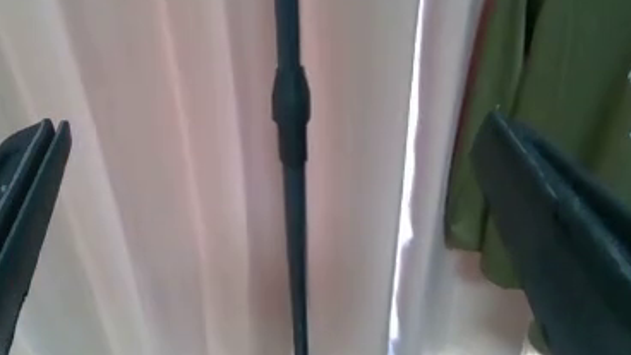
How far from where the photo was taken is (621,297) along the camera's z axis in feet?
0.374

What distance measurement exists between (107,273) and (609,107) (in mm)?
701

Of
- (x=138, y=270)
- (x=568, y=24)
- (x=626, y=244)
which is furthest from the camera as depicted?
(x=138, y=270)

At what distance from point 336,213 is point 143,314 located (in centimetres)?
35.9

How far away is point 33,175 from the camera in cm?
12.8

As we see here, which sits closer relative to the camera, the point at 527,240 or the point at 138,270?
the point at 527,240

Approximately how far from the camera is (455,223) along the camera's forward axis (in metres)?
0.861

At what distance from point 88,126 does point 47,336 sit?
475 millimetres

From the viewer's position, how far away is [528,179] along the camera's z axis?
146mm

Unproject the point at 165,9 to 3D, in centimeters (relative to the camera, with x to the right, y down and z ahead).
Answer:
(-17.2, -19.3, 61.8)

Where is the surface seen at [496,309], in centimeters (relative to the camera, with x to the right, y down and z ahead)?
(30.0, 22.3, 101.4)

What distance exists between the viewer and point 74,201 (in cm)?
75.6

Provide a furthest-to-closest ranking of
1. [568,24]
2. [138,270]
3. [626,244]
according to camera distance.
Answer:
[138,270] > [568,24] > [626,244]

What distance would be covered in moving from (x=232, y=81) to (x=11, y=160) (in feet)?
1.735

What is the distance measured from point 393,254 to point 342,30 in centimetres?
35.4

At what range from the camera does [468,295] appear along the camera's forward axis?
997mm

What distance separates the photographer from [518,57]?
2.173ft

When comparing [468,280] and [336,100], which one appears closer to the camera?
[336,100]

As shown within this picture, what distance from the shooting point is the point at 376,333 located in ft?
3.199

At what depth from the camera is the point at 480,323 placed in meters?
1.047

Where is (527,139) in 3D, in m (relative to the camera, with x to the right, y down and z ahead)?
(0.055, -0.010, 0.159)

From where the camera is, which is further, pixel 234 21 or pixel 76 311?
pixel 76 311

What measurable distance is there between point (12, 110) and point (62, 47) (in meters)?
0.144
